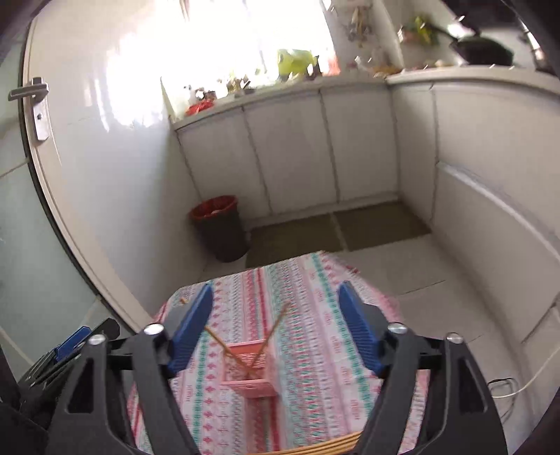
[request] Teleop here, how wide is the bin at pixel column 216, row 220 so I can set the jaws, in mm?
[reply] 225
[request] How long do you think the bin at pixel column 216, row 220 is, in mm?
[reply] 368
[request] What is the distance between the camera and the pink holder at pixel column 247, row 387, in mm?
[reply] 267
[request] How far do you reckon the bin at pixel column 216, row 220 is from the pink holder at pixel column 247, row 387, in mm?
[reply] 828
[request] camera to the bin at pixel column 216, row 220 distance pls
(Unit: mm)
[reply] 1003
